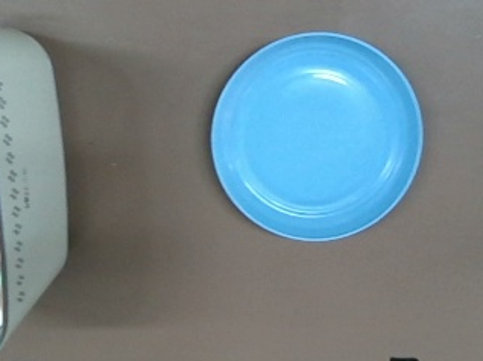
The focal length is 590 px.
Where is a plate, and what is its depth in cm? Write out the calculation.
Position in the image: (316, 131)
Opposite edges: (211, 136), (423, 136)
Apparent span = 423 - 211 = 212 px
Physical span: about 19.8 cm
Distance = focal length * physical span / apparent span = 590 * 19.8 / 212 = 55.1 cm
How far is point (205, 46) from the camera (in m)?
0.553
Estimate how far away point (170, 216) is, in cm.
58.0
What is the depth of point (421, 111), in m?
0.575
